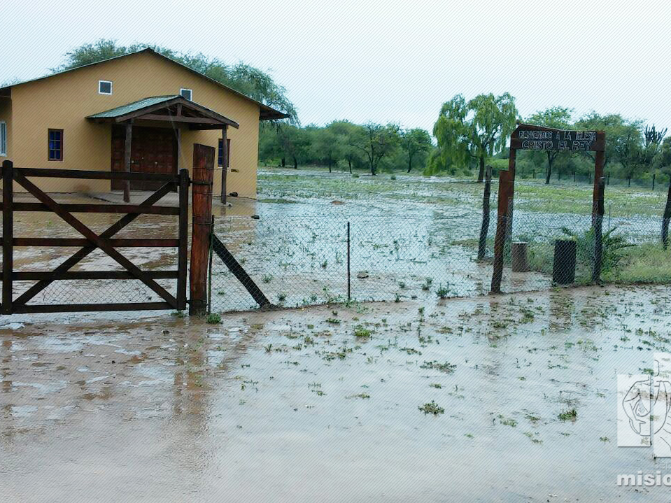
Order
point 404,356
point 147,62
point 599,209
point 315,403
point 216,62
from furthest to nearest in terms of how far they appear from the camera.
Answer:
point 216,62 → point 147,62 → point 599,209 → point 404,356 → point 315,403

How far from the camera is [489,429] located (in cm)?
615

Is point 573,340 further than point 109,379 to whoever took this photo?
Yes

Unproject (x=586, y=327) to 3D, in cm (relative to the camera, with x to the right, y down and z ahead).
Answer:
(319, 96, 1006)

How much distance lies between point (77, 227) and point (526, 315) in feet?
19.2

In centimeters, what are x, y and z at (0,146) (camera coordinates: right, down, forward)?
(-1404, -440, 3291)

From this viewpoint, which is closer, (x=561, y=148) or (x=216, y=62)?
(x=561, y=148)

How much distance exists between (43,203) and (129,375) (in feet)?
9.53

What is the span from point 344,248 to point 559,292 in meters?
5.67

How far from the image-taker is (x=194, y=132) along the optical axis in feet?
113

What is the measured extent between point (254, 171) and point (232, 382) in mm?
28964

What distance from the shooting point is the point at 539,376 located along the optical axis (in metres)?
7.68

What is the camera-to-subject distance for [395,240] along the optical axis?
18966mm

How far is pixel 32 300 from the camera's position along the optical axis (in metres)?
10.1

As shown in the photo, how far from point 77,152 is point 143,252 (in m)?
18.4

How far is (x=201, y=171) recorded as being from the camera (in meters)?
9.60

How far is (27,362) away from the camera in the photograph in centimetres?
746

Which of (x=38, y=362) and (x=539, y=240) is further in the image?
(x=539, y=240)

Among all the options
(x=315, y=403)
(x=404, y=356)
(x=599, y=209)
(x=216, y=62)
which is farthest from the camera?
(x=216, y=62)

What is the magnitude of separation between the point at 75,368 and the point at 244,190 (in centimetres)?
2836

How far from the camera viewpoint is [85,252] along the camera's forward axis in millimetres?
9171

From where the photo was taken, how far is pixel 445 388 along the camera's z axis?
7.16 m

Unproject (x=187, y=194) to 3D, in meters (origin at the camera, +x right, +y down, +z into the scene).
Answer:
(-1.81, -0.69, 9.62)
